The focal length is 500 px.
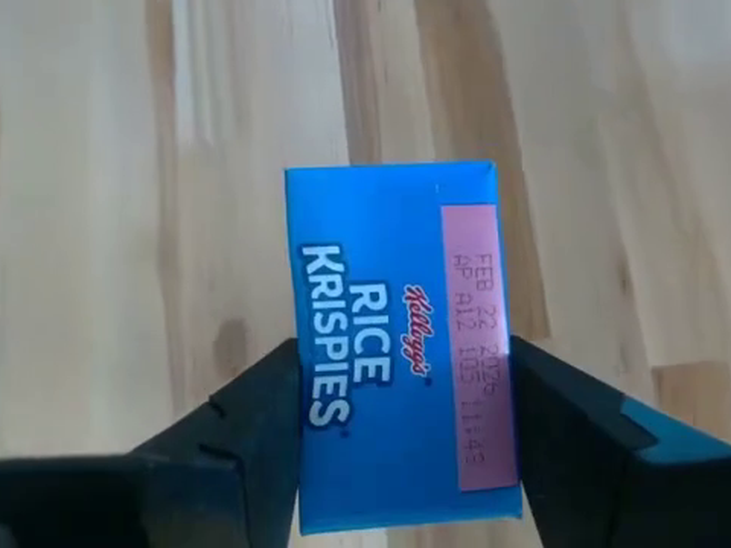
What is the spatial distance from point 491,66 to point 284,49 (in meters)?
0.11

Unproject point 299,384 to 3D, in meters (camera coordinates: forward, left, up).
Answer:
(0.087, 0.012, -0.020)

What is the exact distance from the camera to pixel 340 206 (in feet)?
0.33

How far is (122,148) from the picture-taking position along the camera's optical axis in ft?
0.82

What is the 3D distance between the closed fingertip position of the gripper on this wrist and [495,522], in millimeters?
153

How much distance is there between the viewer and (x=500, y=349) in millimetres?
97

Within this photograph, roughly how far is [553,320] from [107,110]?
0.25 metres

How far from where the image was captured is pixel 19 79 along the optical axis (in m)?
0.26

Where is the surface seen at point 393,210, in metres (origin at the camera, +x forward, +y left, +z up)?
(0.100, -0.006, 0.013)

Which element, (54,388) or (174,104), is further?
(174,104)

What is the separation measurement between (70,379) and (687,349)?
0.29 metres

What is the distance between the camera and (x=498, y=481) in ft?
0.31

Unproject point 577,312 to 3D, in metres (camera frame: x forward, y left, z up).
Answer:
(0.237, -0.102, -0.019)

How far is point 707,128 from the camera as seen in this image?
0.830 ft

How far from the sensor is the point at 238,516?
0.06m

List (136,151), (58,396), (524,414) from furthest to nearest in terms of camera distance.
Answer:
(136,151), (58,396), (524,414)

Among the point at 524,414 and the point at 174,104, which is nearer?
the point at 524,414

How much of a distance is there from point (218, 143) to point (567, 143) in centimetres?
17.9

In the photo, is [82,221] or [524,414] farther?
[82,221]

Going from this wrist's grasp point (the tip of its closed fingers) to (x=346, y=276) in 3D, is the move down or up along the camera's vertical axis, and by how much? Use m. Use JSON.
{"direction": "up", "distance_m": 0.018}

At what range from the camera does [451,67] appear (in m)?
0.26

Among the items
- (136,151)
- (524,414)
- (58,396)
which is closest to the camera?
(524,414)

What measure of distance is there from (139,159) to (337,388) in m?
0.21

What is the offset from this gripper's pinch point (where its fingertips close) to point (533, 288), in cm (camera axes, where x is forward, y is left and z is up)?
(13.0, -7.2, 1.2)

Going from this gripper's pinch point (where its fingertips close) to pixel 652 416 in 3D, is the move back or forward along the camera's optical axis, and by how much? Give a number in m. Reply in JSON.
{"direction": "back", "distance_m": 0.040}

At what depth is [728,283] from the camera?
23.9cm

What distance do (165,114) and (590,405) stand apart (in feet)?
0.82
